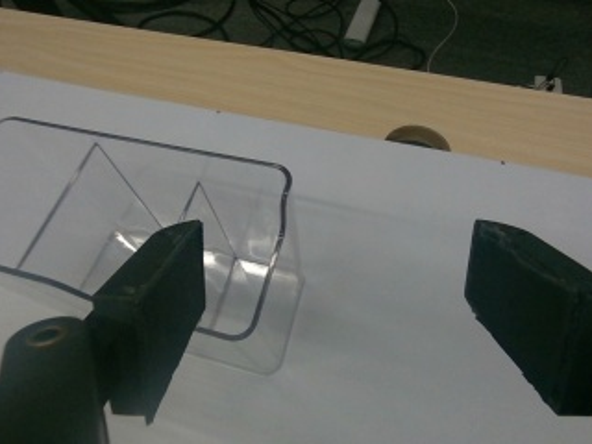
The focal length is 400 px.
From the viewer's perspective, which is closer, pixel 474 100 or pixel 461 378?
pixel 461 378

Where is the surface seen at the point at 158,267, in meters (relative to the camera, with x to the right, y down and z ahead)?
(-0.028, 0.009, 0.081)

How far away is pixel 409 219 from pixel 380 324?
68 millimetres

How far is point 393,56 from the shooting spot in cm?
115.7

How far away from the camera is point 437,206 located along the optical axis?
0.812 feet

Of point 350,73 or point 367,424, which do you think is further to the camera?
point 350,73

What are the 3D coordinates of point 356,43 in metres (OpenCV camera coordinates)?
(0.177, -0.525, 1.177)

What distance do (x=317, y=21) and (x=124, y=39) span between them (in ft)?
3.38

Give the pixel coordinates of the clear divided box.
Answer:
(47, 202)

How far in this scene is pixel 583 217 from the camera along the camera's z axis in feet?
0.77

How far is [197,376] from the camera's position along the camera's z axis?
0.21 m

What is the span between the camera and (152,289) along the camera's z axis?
75 mm

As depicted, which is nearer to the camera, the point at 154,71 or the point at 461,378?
the point at 461,378

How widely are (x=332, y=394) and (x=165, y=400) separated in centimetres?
8.5

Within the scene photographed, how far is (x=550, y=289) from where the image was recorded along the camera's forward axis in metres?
0.07

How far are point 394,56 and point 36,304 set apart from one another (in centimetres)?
114.8

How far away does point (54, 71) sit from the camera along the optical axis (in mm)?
352

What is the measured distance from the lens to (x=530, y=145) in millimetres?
279
